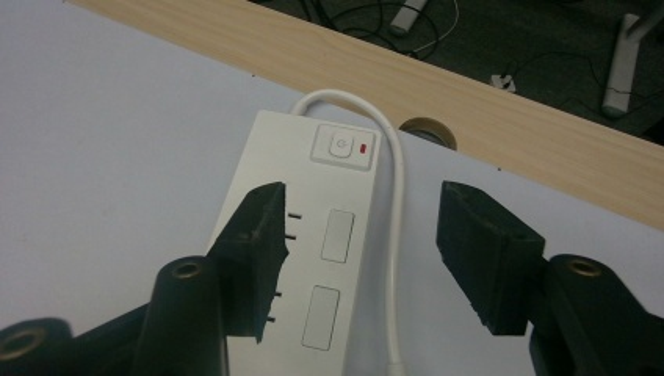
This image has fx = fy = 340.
Question: The switch near (343, 146) — depth?
Answer: Somewhere near 214 mm.

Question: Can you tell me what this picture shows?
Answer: Two dark gripper fingers are held above a white power strip with a white cord on a pale tabletop, with cables on the floor beyond.

Question: how far the spot at (475, 296) from the switch near (343, 146)
Answer: About 146 mm.

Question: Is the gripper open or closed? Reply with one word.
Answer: Open

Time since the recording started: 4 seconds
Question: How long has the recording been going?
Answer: It has been going for 4 seconds.

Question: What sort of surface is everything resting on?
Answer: It's a table with a pale covering and a bare light-wood strip along its far edge.

Question: How far is the spot at (216, 49) from where the picture was taken?
Answer: About 316 mm.

Question: What margin of depth does the spot at (536, 88) have over the spot at (147, 159)?
Answer: That's about 886 mm.

